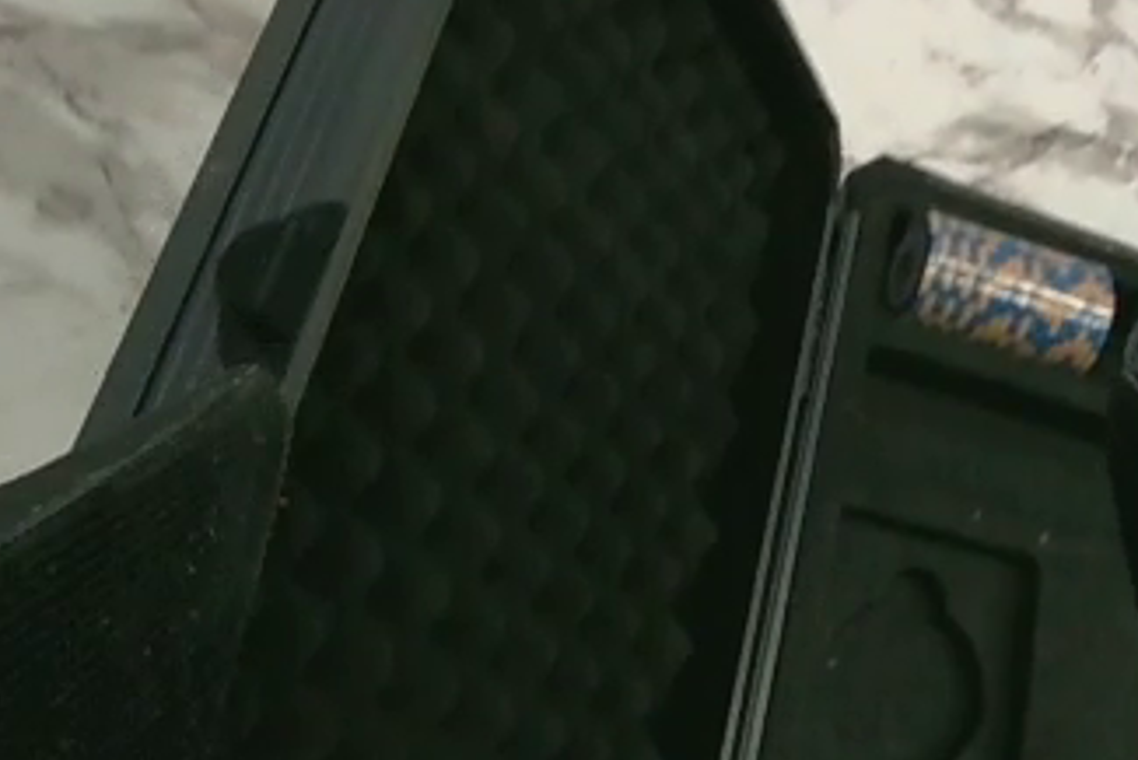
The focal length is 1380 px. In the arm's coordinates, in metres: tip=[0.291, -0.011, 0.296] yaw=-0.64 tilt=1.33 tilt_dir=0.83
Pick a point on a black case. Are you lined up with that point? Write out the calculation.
Black case: at (698, 688)
Going straight down, the gripper lands at: (408, 620)
Error right in the picture ≈ 0.093 m
Error up in the picture ≈ -0.002 m
Picture right, in the arm's axes = (cos(yaw), sin(yaw)) = (cos(-0.64), sin(-0.64)) = (0.802, -0.597)
Picture up, in the arm's axes = (-sin(yaw), cos(yaw)) = (0.597, 0.802)
Move = error right × picture right + error up × picture up = 0.093 × (0.802, -0.597) + (-0.002) × (0.597, 0.802) = (0.073, -0.057) m
New position = tip + move = (0.291, -0.011) + (0.073, -0.057) = (0.364, -0.068) m
Length of the move = √(0.073² + (-0.057)²) = 0.093 m
Lined up (within 0.02 m)? 0.093 ≥ 0.02, so no
